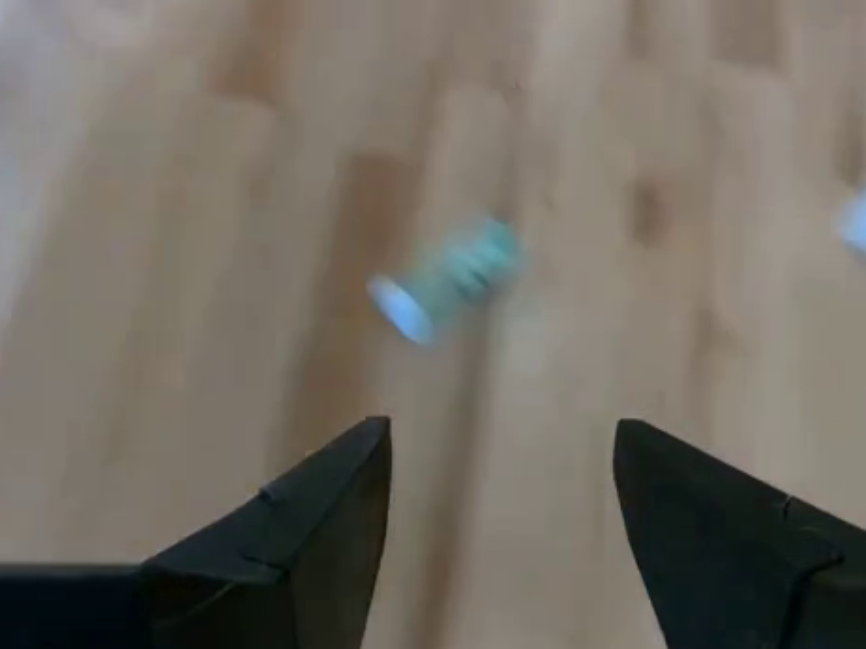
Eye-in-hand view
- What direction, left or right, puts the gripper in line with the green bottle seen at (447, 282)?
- left
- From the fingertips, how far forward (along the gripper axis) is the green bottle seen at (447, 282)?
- about 16.7 centimeters
